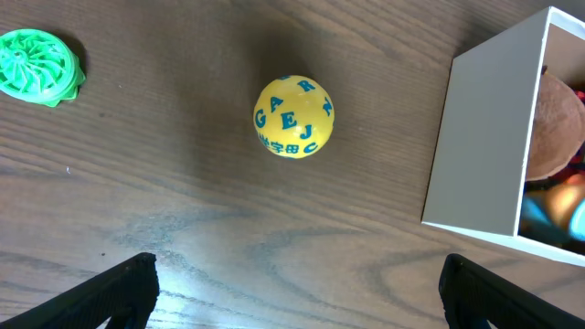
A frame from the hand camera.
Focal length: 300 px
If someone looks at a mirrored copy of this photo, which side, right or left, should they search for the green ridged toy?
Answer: right
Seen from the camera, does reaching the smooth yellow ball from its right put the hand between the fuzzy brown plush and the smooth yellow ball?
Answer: yes
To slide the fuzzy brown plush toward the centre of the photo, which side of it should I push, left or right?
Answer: right
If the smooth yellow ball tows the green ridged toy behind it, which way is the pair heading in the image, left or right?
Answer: right
